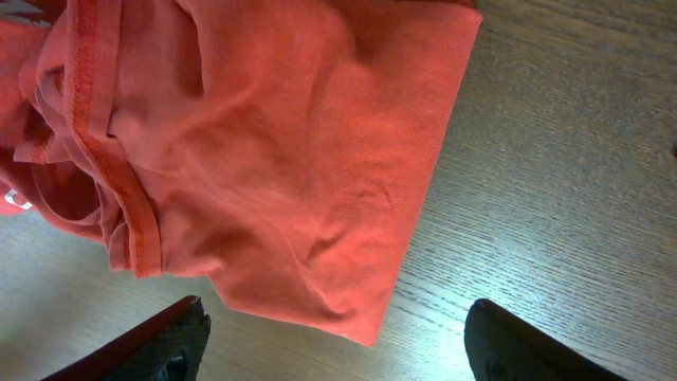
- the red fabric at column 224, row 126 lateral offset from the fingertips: Left by 5 centimeters
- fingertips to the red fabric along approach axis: 9 centimeters
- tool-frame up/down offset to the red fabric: Up by 3 centimeters
